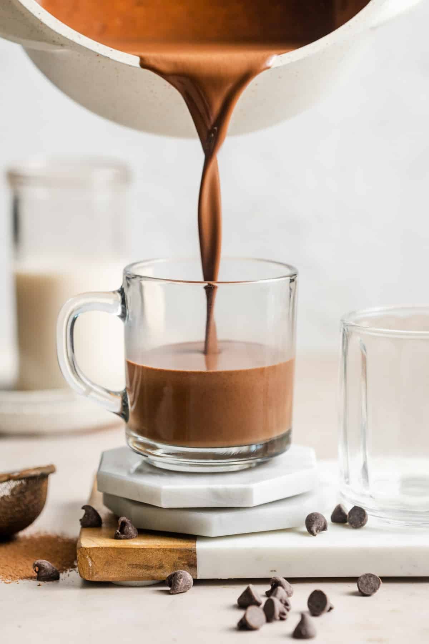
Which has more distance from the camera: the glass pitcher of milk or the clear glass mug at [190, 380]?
The glass pitcher of milk.

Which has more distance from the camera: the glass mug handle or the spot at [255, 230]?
The spot at [255, 230].

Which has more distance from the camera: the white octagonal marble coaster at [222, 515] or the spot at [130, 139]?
The spot at [130, 139].

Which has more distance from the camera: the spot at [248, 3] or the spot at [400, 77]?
The spot at [400, 77].

